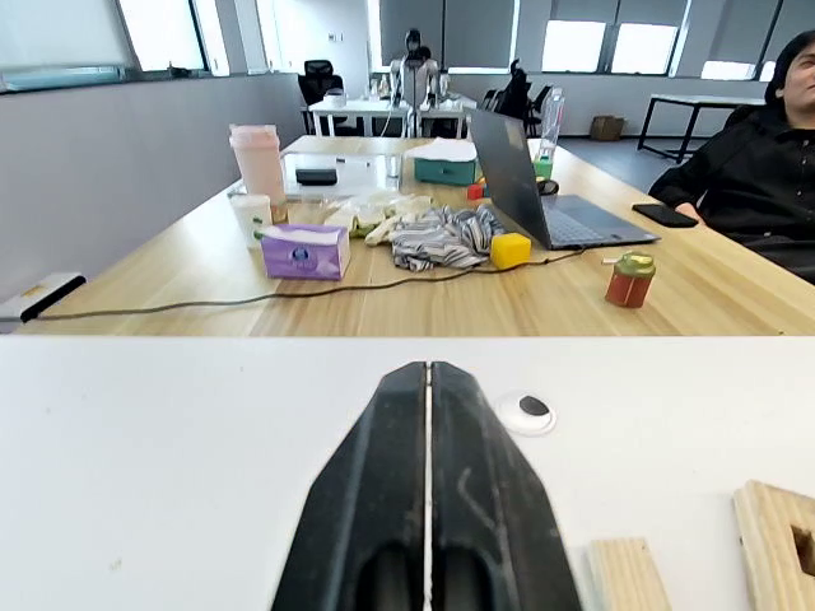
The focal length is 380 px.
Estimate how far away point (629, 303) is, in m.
0.55
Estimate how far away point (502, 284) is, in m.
0.60
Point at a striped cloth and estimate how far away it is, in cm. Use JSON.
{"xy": [448, 238], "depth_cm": 66.2}
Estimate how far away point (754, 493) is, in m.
0.28
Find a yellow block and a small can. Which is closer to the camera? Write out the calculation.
Yellow block: at (511, 248), depth ~ 63.5 cm
Small can: at (634, 267), depth ~ 53.0 cm
Depths: 53.0 < 63.5
Closer: small can
